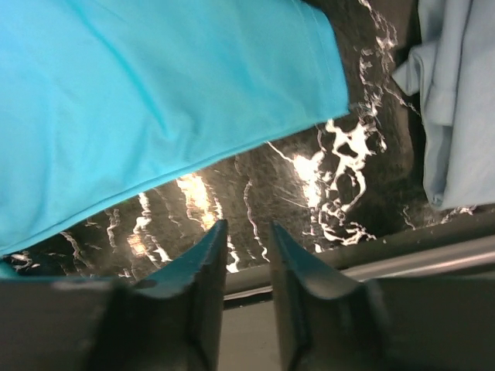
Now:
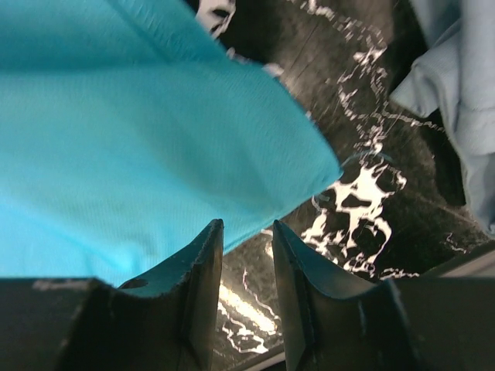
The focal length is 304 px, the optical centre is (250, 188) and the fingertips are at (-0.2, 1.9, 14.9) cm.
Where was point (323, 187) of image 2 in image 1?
[332, 115]
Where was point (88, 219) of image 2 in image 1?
[167, 83]
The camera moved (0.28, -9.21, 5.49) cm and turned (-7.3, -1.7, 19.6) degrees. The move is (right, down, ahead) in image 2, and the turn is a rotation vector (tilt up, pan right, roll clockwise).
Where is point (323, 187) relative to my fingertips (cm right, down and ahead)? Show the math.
Same point in image 1: (332, 115)
Lens distortion: small
Without the rotation = (332, 115) rotated by (7.3, 1.7, -19.6) degrees = (308, 46)
Shift in y = 46 − 187 = -141 px
Pixels from centre = 46 − 188 = -142 px
Depth = (focal length × move down − pixels from centre × move ahead) ÷ shift = (304 × (-9.21) − (-142) × 5.49) ÷ (-141) = (-2799.84 − (-779.58)) ÷ (-141) = -2020.26 ÷ (-141) = 14.3 cm
Right of the camera = (x − centre x) × depth ÷ focal length = (323 − 250) × 14.3 ÷ 304 = 3.4 cm
Down from the camera = (y − centre y) × depth ÷ focal length = (187 − 188) × 14.3 ÷ 304 = 0.0 cm
Offset = (right, down, depth) − fingertips = (3.4, 0.0, 14.3) − (-0.2, 1.9, 14.9) = (3.6, -1.9, -0.6) cm
Between the fingers? maybe
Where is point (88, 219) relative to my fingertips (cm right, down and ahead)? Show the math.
Same point in image 1: (167, 83)
Lens distortion: small
Without the rotation = (167, 83) rotated by (7.3, 1.7, -19.6) degrees = (135, 74)
Shift in y = 74 − 219 = -145 px
Pixels from centre = 74 − 188 = -114 px
Depth = (focal length × move down − pixels from centre × move ahead) ÷ shift = (304 × (-9.21) − (-114) × 5.49) ÷ (-145) = (-2799.84 − (-625.86)) ÷ (-145) = -2173.98 ÷ (-145) = 15.0 cm
Right of the camera = (x − centre x) × depth ÷ focal length = (88 − 250) × 15.0 ÷ 304 = -8.0 cm
Down from the camera = (y − centre y) × depth ÷ focal length = (219 − 188) × 15.0 ÷ 304 = 1.5 cm
Offset = (right, down, depth) − fingertips = (-8.0, 1.5, 15.0) − (-0.2, 1.9, 14.9) = (-7.8, -0.4, 0.1) cm
Between the fingers? no
